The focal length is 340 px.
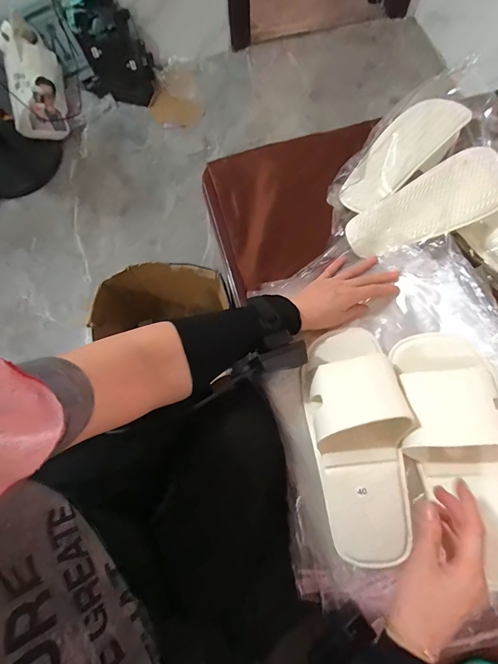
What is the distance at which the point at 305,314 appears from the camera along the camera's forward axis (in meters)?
0.451

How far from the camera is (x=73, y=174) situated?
5.167 feet

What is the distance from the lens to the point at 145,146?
163.4 centimetres

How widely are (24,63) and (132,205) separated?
0.677 metres

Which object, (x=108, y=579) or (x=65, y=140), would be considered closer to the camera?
(x=108, y=579)

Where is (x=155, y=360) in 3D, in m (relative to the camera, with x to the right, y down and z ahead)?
(-0.090, 0.028, 0.332)

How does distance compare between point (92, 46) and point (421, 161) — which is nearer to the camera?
point (421, 161)

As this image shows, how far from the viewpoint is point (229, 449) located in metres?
0.449

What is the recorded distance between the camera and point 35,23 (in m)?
1.519

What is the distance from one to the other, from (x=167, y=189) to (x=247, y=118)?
1.614 ft

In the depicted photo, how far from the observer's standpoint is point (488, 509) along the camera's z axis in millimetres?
390

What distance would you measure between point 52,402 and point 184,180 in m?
1.595

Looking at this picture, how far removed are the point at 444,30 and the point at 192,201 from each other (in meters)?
1.577

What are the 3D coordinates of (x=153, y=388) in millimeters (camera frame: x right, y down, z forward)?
(-93, 54, 335)

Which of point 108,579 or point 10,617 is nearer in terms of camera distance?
point 10,617

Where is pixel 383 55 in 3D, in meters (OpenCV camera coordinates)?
(0.692, -1.424, 1.773)

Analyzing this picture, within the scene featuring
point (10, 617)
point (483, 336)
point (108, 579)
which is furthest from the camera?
point (483, 336)

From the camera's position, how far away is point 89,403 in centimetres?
29.0

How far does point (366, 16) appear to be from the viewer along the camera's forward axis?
187.4 cm

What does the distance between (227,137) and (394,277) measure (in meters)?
1.398

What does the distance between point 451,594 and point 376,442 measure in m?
0.150

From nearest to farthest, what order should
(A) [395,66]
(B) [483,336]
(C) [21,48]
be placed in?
(B) [483,336]
(C) [21,48]
(A) [395,66]

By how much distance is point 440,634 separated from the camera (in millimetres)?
294
